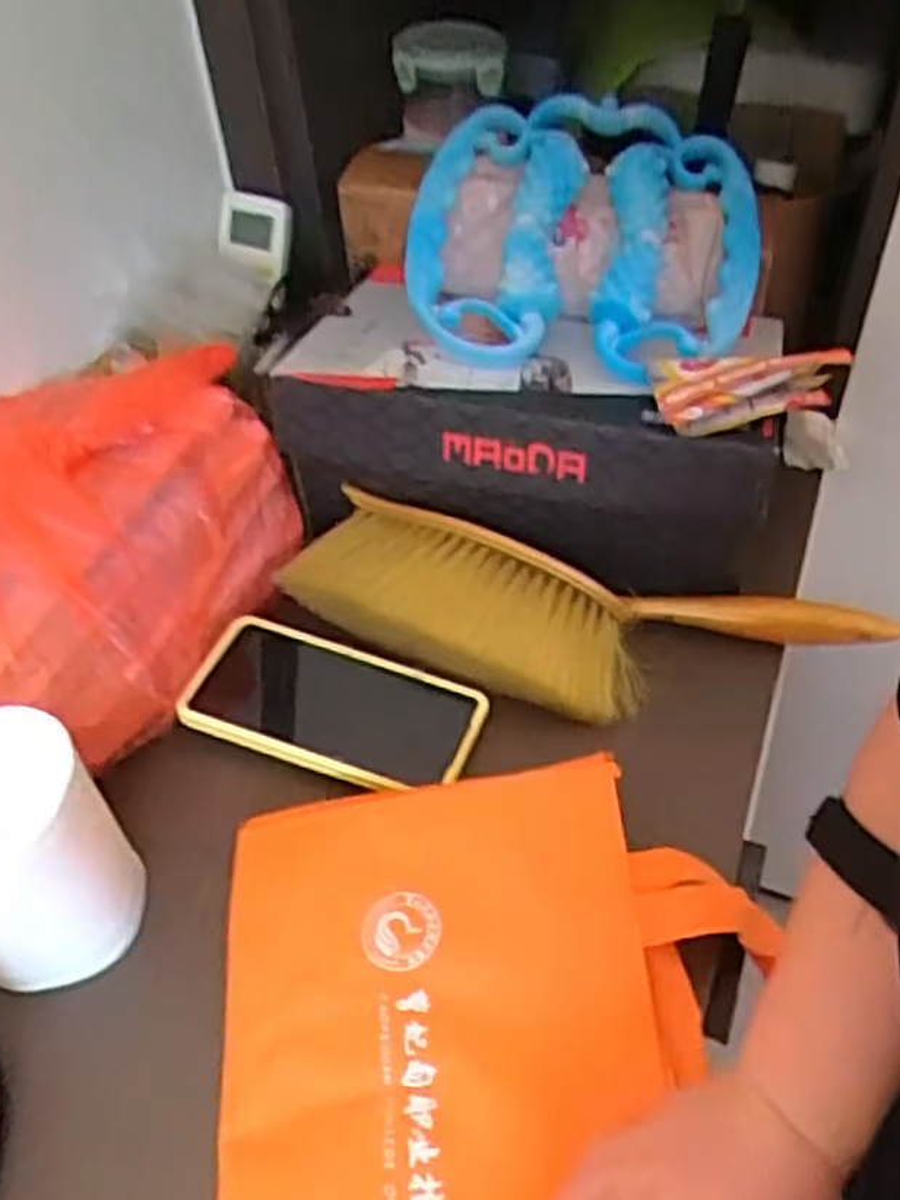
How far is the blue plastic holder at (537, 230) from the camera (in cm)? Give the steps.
Opposite edges: (406, 243), (762, 243)
Actual size ≈ 24.6 cm
Size in pixels = 762 - 406 = 356 px
Focal length ≈ 1000 px
Depth = focal length * actual size / size in pixels = 1000 * 24.6 / 356 = 69.1 cm
